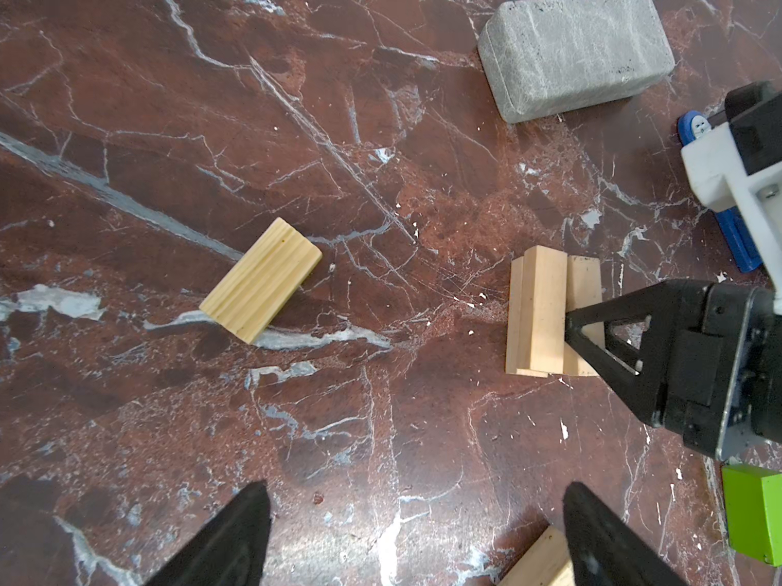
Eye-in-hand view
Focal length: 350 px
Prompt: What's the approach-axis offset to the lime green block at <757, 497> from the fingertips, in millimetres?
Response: 115 millimetres

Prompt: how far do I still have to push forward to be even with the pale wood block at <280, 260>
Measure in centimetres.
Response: 11.7 centimetres

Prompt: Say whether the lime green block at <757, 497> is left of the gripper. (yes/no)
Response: no

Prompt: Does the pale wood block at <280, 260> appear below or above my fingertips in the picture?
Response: above

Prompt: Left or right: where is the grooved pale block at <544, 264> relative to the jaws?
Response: right

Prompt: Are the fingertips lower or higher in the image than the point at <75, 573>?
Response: higher

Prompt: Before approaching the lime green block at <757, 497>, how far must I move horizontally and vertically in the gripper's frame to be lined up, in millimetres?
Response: right by 267 millimetres and down by 159 millimetres

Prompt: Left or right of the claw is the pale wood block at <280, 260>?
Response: left

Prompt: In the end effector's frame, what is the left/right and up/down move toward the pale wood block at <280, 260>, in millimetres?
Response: left by 73 millimetres and up by 25 millimetres

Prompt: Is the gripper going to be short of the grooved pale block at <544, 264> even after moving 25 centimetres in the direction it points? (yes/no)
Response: no

